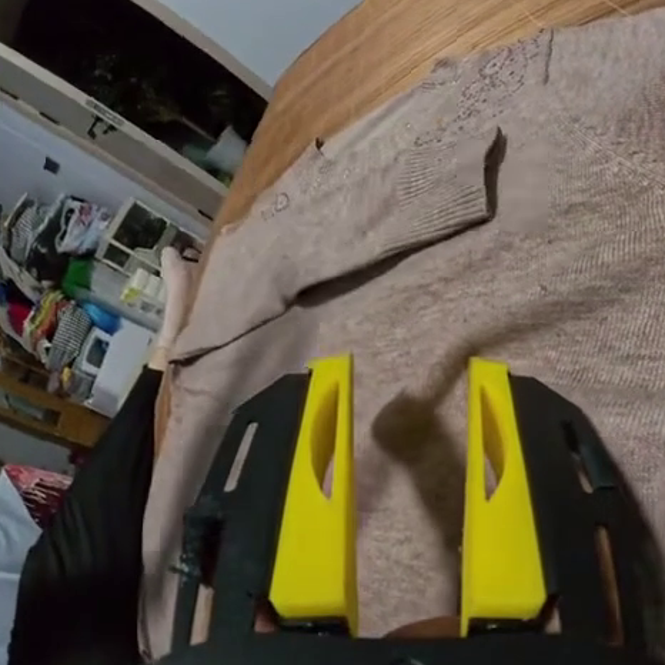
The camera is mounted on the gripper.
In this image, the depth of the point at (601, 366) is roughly 14 cm.
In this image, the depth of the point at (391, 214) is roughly 30 cm.
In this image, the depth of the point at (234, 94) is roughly 328 cm.
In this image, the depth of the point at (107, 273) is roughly 255 cm.
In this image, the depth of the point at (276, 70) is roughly 178 cm.
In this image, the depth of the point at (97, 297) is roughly 254 cm.
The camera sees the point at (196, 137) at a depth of 337 cm.
